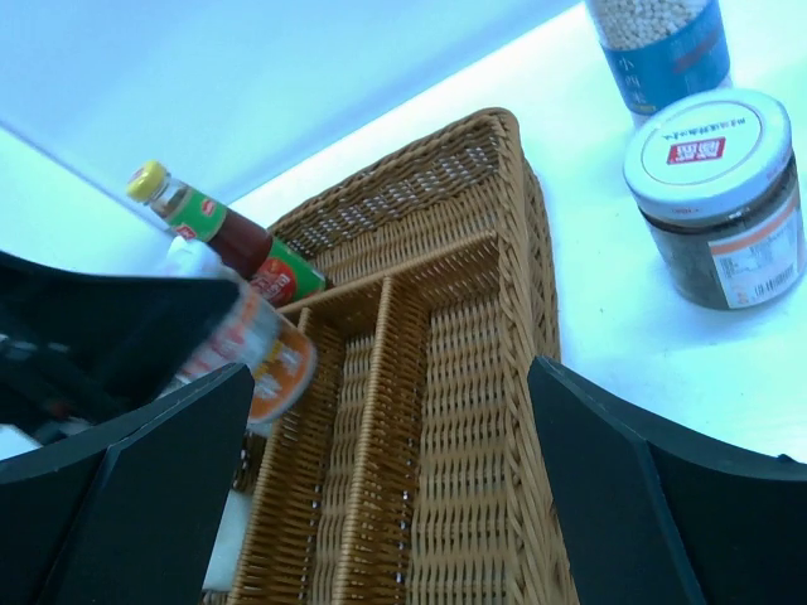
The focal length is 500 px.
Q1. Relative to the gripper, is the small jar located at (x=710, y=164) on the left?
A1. no

